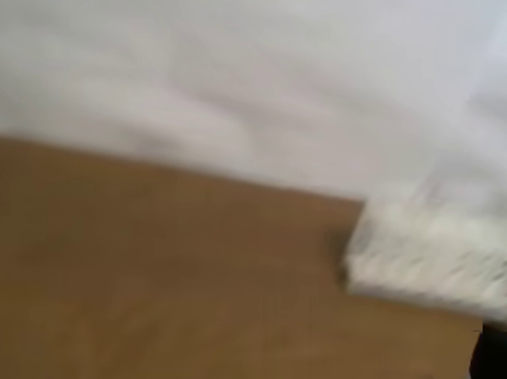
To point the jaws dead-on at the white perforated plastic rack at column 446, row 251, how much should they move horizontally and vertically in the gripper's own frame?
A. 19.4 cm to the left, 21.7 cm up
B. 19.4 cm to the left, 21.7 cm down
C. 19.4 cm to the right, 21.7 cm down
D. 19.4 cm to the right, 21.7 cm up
C
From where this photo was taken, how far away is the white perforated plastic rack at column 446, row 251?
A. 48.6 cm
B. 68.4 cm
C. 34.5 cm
A
